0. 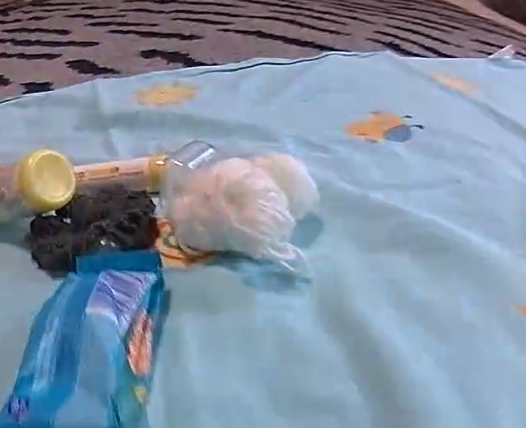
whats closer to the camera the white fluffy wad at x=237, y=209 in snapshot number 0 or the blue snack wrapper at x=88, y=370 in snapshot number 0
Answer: The blue snack wrapper
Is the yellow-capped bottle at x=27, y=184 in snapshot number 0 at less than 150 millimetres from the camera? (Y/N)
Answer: N
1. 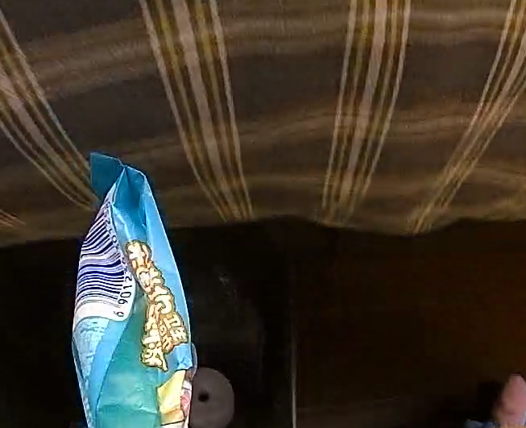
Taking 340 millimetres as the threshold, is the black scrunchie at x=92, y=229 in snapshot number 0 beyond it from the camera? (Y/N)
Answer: N
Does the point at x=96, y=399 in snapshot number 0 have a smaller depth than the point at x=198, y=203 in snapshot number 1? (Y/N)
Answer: Y
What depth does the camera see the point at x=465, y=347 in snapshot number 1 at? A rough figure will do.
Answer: ~390 millimetres
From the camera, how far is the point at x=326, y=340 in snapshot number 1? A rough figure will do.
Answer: ~385 millimetres
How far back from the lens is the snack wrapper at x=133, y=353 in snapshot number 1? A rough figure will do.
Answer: ~86 millimetres
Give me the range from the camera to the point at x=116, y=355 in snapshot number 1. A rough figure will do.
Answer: ~87 millimetres
